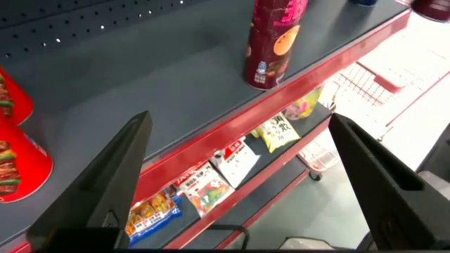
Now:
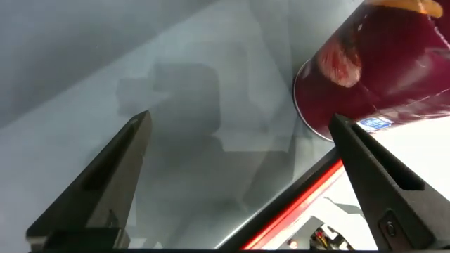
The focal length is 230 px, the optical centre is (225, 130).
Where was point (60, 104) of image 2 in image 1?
[150, 75]
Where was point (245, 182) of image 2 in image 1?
[226, 99]
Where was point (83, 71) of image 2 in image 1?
[159, 65]
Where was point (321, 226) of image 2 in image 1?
out of view
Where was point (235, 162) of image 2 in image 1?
[222, 93]
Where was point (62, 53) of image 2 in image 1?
[151, 60]
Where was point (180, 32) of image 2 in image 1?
[200, 54]
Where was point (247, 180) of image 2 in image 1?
[227, 98]
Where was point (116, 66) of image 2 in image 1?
[173, 64]
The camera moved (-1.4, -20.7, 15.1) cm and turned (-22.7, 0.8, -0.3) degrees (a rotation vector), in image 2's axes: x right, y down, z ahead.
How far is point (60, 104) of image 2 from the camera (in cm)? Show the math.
In image 1: (150, 75)
Lens distortion: small
Without the rotation = (150, 75) rotated by (22.7, -0.8, 0.3) degrees = (131, -39)
Parallax in y = -39 − 104 = -143 px
Pixels from centre = -39 − 130 = -169 px
Depth = (focal length × move down − pixels from centre × move ahead) ÷ parallax = (230 × (-20.7) − (-169) × 15.1) ÷ (-143) = (-4761 − (-2551.9)) ÷ (-143) = -2209.1 ÷ (-143) = 15.4 cm
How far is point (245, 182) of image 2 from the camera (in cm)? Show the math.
In image 1: (226, 99)
Lens distortion: small
Without the rotation = (226, 99) rotated by (22.7, -0.8, 0.3) degrees = (223, -5)
Parallax in y = -5 − 182 = -187 px
Pixels from centre = -5 − 130 = -135 px
Depth = (focal length × move down − pixels from centre × move ahead) ÷ parallax = (230 × (-20.7) − (-135) × 15.1) ÷ (-187) = (-4761 − (-2038.5)) ÷ (-187) = -2722.5 ÷ (-187) = 14.6 cm
